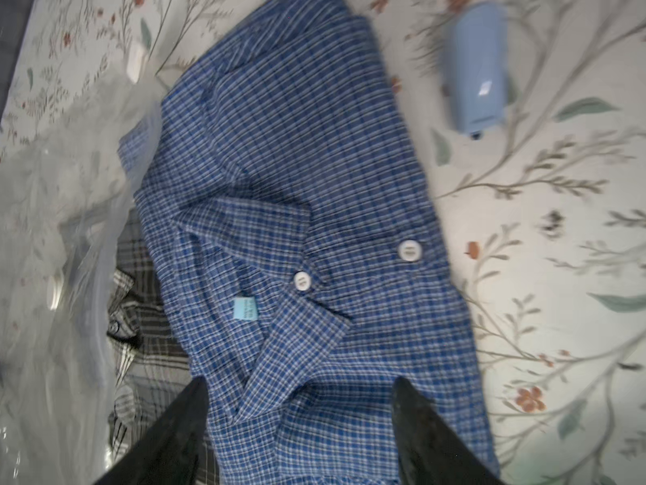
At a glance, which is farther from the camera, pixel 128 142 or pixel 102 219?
pixel 102 219

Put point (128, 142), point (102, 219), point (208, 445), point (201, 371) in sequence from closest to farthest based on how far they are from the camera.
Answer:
point (208, 445), point (201, 371), point (128, 142), point (102, 219)

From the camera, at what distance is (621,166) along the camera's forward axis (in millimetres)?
161

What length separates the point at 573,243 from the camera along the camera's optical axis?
6.72 inches

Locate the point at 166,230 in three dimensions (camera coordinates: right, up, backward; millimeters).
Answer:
(-139, 10, -232)

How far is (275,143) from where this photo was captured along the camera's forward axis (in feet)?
0.665

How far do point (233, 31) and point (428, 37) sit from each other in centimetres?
14.2

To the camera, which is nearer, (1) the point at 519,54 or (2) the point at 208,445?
(2) the point at 208,445

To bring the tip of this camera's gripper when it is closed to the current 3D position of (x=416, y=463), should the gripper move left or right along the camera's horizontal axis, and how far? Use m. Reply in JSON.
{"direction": "right", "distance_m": 0.032}

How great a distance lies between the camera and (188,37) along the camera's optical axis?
248mm

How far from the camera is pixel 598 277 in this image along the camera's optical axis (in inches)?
6.64

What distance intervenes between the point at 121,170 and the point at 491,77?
34.7cm

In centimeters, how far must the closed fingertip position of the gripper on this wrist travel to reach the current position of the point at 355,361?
10.6

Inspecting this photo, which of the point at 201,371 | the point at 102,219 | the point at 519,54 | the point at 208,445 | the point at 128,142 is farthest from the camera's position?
the point at 102,219

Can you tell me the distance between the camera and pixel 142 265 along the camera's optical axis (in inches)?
11.12

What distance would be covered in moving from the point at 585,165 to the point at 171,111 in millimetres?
296

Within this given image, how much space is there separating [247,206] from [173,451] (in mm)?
154

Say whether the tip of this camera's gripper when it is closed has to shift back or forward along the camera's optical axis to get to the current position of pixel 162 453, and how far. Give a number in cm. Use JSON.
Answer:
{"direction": "back", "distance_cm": 3.6}

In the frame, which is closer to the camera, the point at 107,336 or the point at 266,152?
the point at 266,152

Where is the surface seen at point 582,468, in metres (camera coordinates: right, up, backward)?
(0.158, -0.129, -0.180)

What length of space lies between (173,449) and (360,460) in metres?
0.161

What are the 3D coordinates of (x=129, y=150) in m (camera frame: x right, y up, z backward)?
(-0.186, 0.082, -0.247)

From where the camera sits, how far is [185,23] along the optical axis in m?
0.247

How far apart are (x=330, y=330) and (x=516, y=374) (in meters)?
0.123

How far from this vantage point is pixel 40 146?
0.336 metres

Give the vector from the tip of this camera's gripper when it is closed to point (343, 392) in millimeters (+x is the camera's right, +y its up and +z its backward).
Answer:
(20, -52, -104)

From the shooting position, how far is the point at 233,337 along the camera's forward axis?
0.221m
